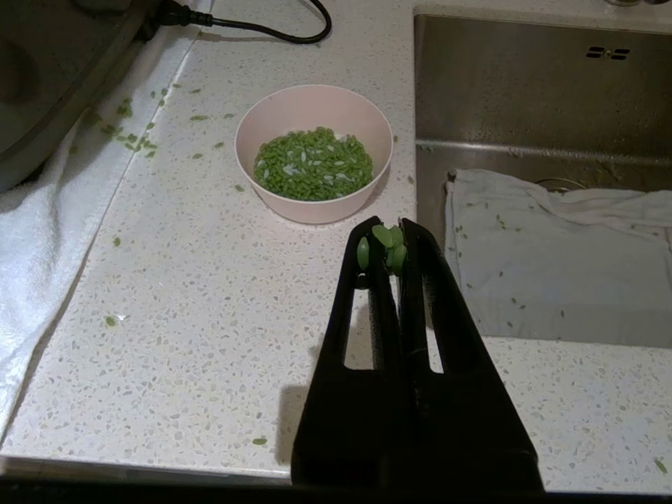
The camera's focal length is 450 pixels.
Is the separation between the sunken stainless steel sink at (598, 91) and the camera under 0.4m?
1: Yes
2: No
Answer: 2: No
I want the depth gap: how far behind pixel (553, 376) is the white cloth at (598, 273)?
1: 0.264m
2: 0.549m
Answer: 1: 0.264m
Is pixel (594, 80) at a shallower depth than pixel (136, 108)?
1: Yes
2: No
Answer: 2: No
